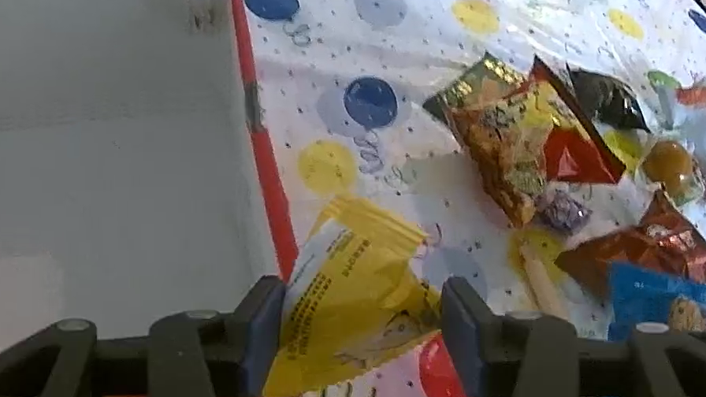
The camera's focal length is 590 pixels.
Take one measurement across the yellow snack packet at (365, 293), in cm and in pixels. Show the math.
Actual span ≈ 4.3 cm
Edge pixels: (346, 379), (384, 210)
Span in the image = sqrt((384 - 346)^2 + (379 - 210)^2) = 173 px
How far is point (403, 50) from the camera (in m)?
0.457
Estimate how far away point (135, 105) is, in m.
0.352
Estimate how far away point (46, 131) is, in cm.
33.9
